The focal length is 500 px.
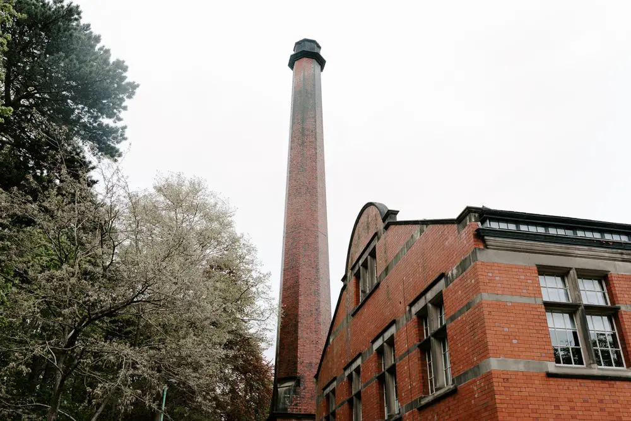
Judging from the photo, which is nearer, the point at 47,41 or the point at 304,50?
the point at 47,41

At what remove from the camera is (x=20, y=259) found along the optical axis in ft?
44.4

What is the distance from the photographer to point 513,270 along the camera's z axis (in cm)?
915

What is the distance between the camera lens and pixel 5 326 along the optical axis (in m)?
15.6

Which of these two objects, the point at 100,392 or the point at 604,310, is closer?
the point at 604,310

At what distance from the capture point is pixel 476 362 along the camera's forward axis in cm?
859

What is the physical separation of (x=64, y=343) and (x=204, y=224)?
11080mm

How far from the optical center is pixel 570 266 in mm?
9516

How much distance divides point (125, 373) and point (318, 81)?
89.2ft

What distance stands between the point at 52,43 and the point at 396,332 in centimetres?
1517

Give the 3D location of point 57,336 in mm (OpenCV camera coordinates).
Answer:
(-8118, 3945, 15641)

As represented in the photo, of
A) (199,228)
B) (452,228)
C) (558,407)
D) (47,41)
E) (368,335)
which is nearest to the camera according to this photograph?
(558,407)

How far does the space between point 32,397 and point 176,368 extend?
18.4 ft

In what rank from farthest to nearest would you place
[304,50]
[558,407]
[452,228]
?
[304,50]
[452,228]
[558,407]

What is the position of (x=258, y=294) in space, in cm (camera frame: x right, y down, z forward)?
(-278, 409, 2427)

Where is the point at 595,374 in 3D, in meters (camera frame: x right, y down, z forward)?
(4.71, 2.76, 8.38)

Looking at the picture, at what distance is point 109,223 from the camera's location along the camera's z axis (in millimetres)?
13211

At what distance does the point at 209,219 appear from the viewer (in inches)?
908

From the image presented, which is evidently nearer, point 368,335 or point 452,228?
point 452,228

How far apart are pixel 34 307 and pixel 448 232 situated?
991 cm

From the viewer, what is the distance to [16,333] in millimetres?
14891

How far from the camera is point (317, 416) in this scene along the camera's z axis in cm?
1950

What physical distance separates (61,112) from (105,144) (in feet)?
6.26
